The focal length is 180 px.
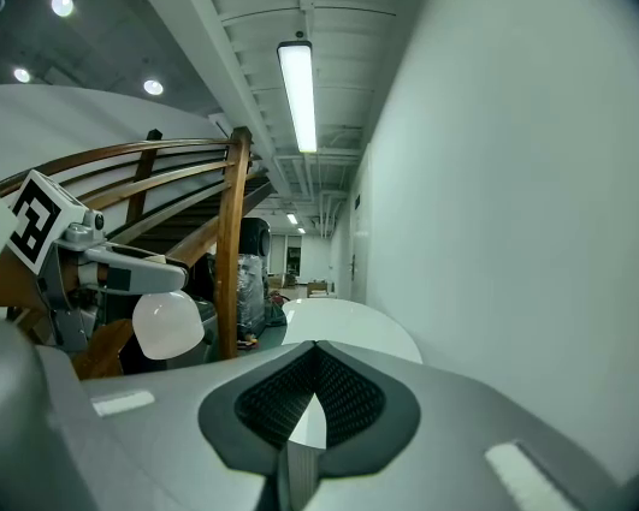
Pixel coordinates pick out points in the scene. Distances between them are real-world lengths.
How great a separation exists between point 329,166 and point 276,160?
0.70 meters

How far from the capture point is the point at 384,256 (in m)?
1.11

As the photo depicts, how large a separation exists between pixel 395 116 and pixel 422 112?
0.35 meters

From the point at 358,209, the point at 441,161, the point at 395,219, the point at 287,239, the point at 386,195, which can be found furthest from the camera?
the point at 287,239

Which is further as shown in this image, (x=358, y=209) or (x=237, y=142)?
(x=358, y=209)

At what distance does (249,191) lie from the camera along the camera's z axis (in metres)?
2.21

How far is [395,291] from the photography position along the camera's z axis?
35.88 inches

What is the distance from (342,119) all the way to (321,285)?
11.741ft

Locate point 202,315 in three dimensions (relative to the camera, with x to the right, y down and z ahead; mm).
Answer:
(-772, 397, 1057)

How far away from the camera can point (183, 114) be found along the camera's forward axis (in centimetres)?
203.3

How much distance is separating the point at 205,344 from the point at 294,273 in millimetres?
3238

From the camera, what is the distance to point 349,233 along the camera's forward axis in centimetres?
252.1

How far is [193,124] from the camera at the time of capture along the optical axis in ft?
7.48

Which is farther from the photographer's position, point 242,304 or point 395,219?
point 242,304

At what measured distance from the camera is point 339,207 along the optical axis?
3.45m

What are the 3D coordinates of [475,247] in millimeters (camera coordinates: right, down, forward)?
(405, -23, 389)

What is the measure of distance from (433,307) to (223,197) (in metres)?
1.68

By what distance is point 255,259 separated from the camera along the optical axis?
209.5 cm

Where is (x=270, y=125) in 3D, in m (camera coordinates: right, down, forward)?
(-0.543, -1.435, 1.738)

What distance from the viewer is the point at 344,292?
282.3 centimetres

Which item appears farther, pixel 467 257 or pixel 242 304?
pixel 242 304

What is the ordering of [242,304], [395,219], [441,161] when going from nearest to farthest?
1. [441,161]
2. [395,219]
3. [242,304]

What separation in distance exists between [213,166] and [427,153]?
1.36 metres
